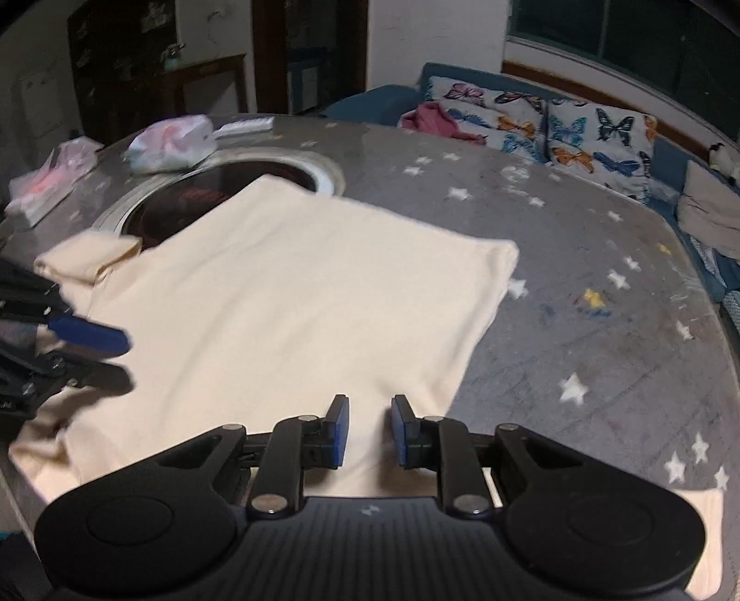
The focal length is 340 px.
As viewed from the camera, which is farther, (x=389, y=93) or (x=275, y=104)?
(x=275, y=104)

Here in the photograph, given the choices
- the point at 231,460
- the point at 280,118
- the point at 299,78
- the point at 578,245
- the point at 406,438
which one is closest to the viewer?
the point at 231,460

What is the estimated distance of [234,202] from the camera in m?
0.31

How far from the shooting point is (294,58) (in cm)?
232.5

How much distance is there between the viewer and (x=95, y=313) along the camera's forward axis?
19.9 centimetres

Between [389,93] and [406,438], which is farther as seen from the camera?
[389,93]

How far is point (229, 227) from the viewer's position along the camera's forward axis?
0.941 ft

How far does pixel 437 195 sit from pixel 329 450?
310 mm

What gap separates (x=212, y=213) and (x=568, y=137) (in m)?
1.66

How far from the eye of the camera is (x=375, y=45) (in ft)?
4.98

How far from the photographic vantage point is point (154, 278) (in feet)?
0.77

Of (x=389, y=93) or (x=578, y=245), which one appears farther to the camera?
(x=389, y=93)

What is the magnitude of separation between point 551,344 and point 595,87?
2.31m

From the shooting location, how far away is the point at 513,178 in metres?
0.40

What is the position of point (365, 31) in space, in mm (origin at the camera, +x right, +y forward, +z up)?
(-26, 1464, 1654)

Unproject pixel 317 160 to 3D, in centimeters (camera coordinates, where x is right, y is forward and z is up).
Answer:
(-6.8, 40.6, 20.4)

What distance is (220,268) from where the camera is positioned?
24.6 cm

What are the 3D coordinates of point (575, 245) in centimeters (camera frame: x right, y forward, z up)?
(20.6, 29.7, 7.5)

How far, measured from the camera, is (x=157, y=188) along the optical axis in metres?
0.37

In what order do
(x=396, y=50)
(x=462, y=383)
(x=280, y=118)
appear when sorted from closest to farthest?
(x=462, y=383) < (x=280, y=118) < (x=396, y=50)

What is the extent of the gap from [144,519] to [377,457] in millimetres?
119

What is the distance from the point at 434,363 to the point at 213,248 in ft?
0.67

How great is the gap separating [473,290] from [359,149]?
31.4 cm
